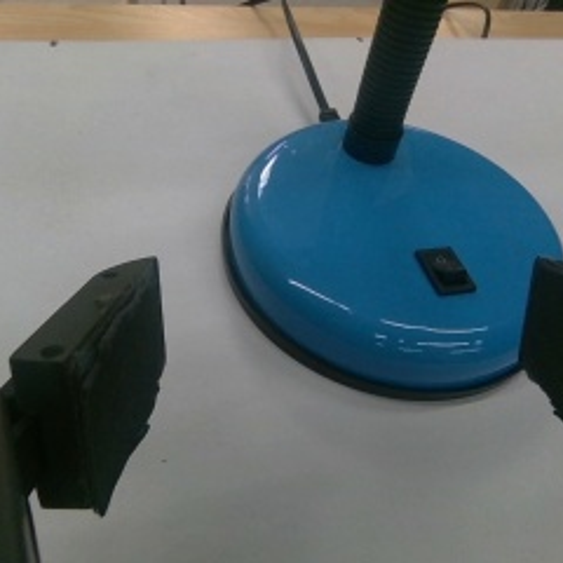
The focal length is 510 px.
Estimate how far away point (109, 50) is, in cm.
30.6
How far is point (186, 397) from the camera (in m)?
0.17
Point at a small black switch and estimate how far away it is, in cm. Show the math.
Location: (444, 270)
Edges: (432, 250), (458, 292)
Apparent span = √((458 − 432)² + (292 − 250)²) = 49 px
Actual span ≈ 1.9 cm
Distance = focal length × actual span ÷ apparent span = 510 × 1.9 ÷ 49 = 19.8 cm
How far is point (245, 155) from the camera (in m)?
0.26
